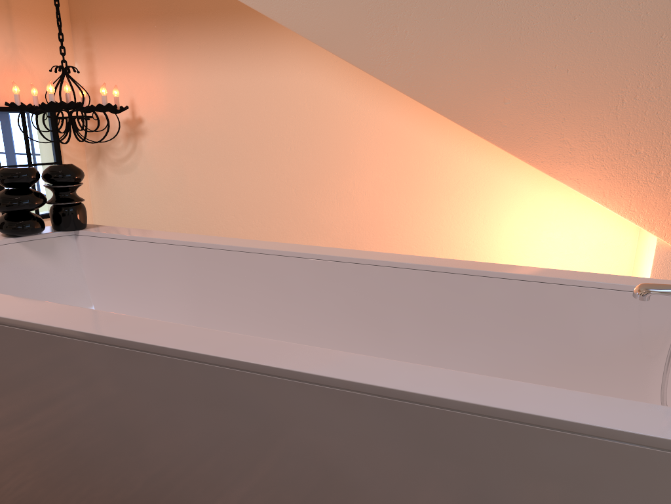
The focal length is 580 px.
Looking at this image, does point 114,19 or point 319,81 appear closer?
point 319,81

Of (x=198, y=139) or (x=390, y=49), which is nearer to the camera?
(x=390, y=49)

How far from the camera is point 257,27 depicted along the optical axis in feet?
10.1

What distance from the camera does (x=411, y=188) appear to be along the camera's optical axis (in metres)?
2.98

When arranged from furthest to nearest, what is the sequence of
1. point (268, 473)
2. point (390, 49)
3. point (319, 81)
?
point (319, 81) > point (390, 49) > point (268, 473)

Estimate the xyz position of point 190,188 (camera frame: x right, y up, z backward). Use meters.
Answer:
(-0.87, 0.52, -3.48)

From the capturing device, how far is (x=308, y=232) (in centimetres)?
326

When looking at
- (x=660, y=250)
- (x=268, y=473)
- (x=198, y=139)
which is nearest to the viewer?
(x=268, y=473)

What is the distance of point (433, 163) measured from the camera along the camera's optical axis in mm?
2902

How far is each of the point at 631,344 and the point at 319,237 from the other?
2.10m

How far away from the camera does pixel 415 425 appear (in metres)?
0.79

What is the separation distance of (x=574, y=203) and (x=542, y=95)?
108 centimetres

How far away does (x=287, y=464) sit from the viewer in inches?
35.4

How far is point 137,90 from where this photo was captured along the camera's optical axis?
3453 millimetres

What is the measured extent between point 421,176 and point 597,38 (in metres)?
1.40

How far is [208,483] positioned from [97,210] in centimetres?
322

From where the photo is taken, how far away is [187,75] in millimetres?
3303

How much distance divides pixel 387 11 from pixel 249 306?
3.13 ft

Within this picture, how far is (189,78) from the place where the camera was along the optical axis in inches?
130

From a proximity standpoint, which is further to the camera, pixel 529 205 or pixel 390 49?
pixel 529 205

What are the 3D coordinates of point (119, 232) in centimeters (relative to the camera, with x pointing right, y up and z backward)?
(-67, 13, -181)

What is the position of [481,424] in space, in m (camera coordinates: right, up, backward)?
(0.19, -0.19, -0.75)

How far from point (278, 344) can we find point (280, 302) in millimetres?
710
